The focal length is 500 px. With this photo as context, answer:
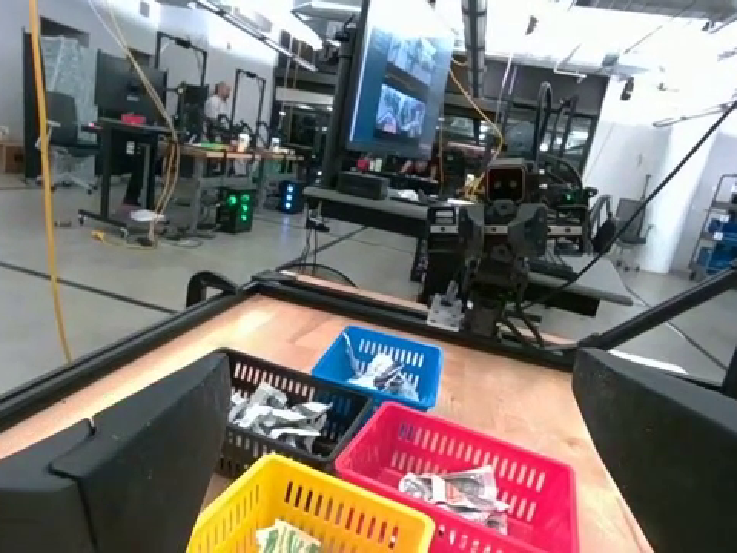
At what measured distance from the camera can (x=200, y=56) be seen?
4.46m

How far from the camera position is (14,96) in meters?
4.90

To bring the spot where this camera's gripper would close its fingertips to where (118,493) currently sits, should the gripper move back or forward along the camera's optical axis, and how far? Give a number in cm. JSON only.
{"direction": "back", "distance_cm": 4.5}

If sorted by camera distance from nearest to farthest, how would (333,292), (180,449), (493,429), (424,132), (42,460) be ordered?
(42,460)
(180,449)
(493,429)
(333,292)
(424,132)

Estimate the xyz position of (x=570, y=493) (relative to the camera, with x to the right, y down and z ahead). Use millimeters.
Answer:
(137, 148, 340)

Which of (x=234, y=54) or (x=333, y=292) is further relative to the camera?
(x=234, y=54)

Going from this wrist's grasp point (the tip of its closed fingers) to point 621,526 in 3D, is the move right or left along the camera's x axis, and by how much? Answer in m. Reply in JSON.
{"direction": "right", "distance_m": 0.199}

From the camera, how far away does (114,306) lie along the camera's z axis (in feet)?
8.38

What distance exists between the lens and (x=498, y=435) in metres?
0.51

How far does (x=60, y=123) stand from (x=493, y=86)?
153.16 inches

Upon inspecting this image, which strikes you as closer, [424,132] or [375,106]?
[375,106]

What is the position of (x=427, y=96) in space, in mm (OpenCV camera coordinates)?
(191, -587, 1629)

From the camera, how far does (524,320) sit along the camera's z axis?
30.35 inches

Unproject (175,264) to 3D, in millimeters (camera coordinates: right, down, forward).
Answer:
(-1354, -81, 3443)

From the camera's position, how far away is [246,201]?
4583 mm

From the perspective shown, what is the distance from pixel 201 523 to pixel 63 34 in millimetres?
5458

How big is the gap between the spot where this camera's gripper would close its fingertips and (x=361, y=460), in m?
0.27

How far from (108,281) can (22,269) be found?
468 mm

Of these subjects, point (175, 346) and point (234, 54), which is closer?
point (175, 346)

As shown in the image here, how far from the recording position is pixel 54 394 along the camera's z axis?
407mm

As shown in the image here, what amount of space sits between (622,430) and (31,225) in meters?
4.37

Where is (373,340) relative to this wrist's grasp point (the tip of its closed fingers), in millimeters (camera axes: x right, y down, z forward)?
(-1, 53, 459)

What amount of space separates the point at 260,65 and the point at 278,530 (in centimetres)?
500.7

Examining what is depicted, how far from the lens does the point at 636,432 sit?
0.09m

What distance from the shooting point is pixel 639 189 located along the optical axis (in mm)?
4727

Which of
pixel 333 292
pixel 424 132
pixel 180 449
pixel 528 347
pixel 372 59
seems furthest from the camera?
pixel 424 132

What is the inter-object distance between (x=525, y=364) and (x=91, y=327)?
7.108 ft
